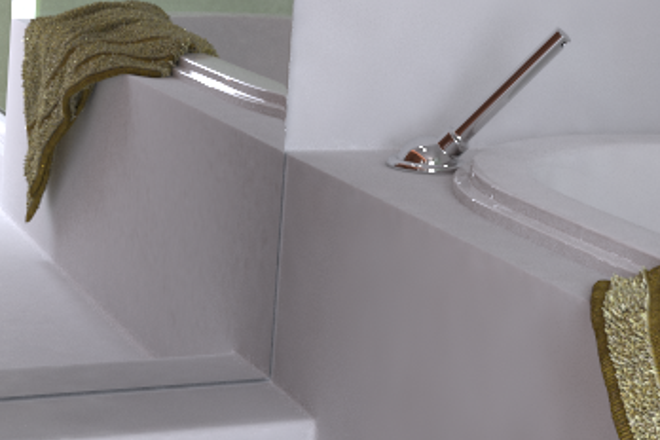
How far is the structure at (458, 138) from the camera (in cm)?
230.8
